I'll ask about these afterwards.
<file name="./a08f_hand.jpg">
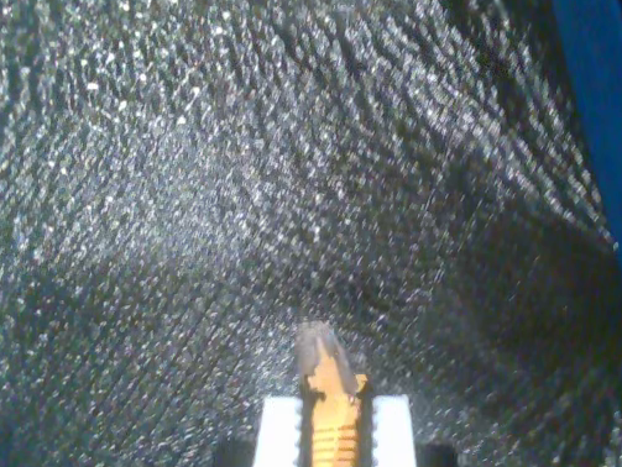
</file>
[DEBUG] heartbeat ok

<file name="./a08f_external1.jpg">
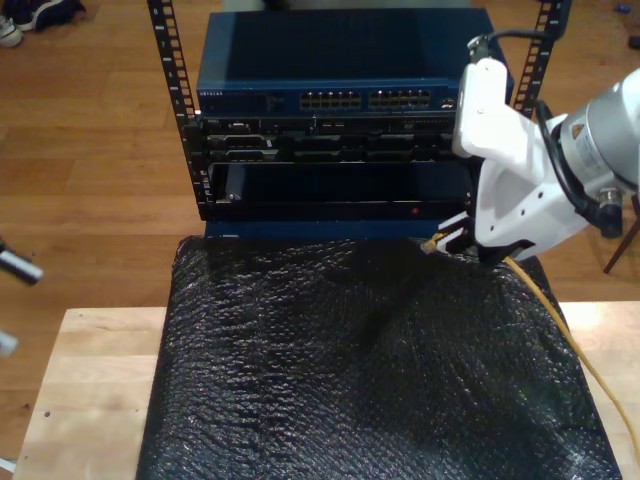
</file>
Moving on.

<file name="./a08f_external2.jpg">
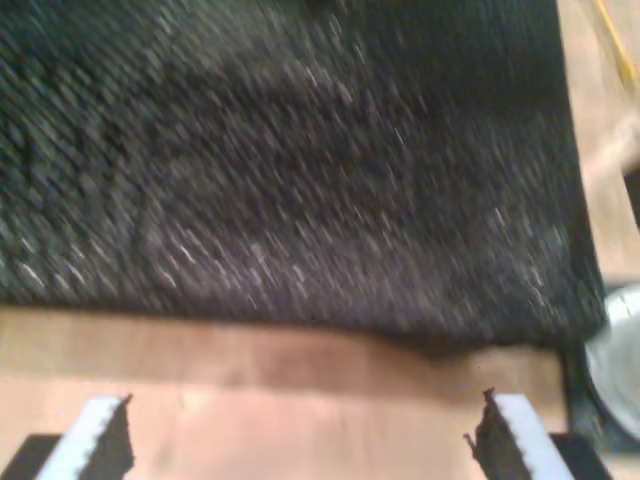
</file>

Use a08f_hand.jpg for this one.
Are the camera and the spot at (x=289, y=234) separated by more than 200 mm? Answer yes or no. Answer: yes
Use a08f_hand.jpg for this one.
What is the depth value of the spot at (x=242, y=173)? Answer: 398 mm
